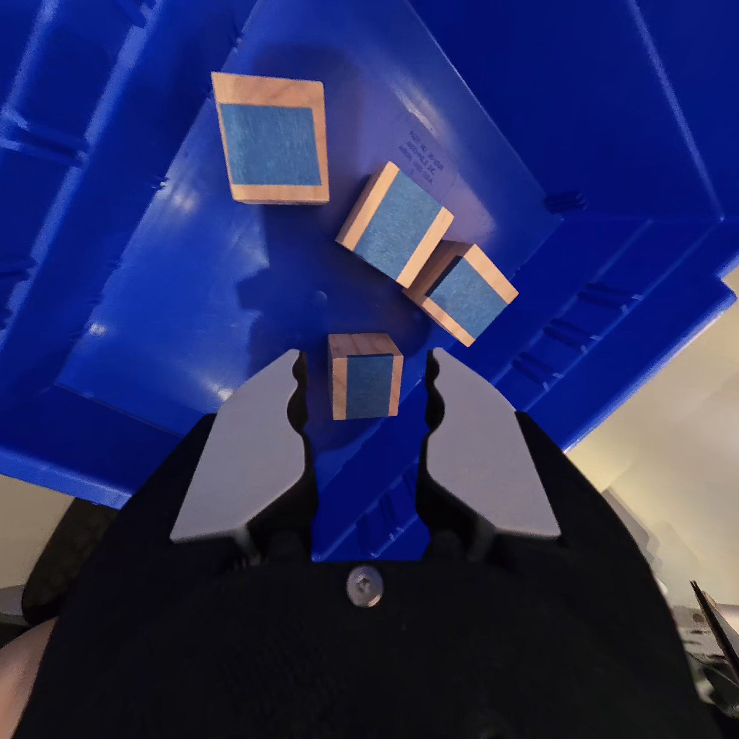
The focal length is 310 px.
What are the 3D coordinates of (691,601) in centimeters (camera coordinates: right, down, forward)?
(59.4, 42.7, 57.2)

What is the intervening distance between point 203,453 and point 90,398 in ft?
0.536

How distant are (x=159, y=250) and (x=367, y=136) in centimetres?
12.1

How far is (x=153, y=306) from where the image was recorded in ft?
0.560

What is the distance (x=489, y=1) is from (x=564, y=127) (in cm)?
5.7

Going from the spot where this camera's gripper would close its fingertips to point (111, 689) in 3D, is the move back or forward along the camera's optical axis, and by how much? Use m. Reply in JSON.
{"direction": "back", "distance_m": 0.105}

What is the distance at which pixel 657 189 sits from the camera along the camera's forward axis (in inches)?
5.30

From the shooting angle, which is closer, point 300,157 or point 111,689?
point 111,689

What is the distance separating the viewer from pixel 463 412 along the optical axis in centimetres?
9.3

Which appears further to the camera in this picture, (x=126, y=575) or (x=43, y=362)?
(x=43, y=362)

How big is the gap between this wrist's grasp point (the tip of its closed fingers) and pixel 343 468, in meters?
0.129

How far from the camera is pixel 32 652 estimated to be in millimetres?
205

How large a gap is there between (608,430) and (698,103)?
261 mm

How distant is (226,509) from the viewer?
6.6 cm

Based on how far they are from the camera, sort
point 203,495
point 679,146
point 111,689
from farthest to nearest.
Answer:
point 679,146 > point 203,495 > point 111,689

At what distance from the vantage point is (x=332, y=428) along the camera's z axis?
0.227 m

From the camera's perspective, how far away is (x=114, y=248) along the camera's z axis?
14.8 centimetres

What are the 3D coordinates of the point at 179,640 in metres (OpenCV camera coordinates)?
(-0.027, 0.039, 0.044)

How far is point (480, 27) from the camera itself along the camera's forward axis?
0.418 ft

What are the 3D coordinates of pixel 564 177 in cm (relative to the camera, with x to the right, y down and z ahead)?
(10.3, -10.2, 16.4)

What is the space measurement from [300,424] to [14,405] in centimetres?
16.1

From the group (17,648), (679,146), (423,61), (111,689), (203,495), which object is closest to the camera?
(111,689)

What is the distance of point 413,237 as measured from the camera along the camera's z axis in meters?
0.144

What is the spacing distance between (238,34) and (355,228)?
0.303 ft

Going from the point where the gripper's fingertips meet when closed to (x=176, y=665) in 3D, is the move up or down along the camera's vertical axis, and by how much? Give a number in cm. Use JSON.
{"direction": "down", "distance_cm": 4.6}

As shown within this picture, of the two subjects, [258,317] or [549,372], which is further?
[258,317]

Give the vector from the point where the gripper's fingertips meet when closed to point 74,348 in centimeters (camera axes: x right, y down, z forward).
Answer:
(-16.3, -0.5, 2.7)
